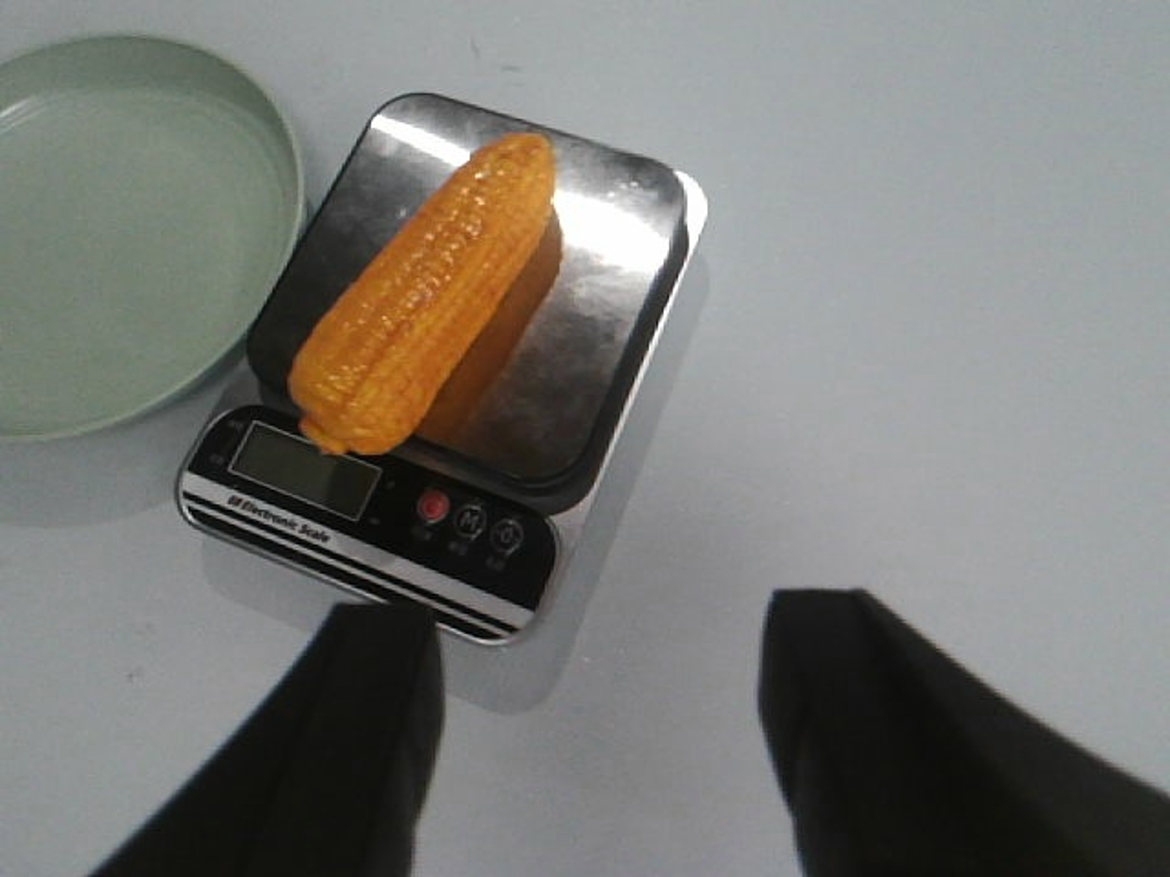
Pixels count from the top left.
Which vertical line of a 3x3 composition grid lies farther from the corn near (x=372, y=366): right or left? right
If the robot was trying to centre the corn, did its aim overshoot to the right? yes
